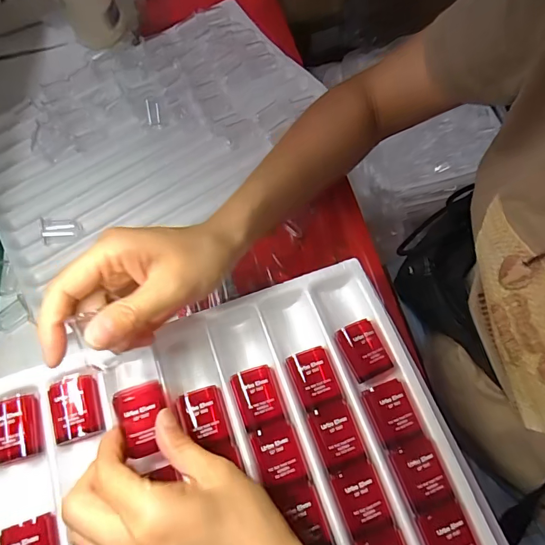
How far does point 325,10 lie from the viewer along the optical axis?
3.618ft

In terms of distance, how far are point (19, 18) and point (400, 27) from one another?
2.918 ft

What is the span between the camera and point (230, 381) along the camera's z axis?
0.982 ft

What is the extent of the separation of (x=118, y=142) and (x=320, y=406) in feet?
1.253

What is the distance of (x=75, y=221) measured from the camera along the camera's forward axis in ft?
1.460

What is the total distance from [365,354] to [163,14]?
0.581m

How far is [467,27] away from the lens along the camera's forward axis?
0.894 feet

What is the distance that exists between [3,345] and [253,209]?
0.300m

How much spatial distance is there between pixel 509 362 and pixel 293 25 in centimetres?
105.1

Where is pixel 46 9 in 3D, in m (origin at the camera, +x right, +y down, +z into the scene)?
(-0.301, -0.350, 0.562)

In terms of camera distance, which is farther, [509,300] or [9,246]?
[9,246]

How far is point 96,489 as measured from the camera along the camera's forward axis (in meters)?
0.230

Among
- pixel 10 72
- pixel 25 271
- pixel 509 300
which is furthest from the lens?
pixel 10 72

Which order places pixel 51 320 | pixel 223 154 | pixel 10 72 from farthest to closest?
1. pixel 10 72
2. pixel 223 154
3. pixel 51 320

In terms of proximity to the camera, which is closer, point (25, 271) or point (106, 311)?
point (106, 311)

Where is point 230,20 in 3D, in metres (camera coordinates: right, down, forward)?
(-0.055, -0.332, 0.556)

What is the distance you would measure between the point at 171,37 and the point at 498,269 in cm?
48.5

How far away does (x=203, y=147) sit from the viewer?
0.481 meters

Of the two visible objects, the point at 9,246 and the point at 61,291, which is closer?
the point at 61,291

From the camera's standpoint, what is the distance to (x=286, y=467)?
276 mm

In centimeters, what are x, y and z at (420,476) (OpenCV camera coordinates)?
(9.6, 13.2, 27.4)

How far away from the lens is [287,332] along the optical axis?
0.327 metres

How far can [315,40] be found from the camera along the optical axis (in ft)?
3.786
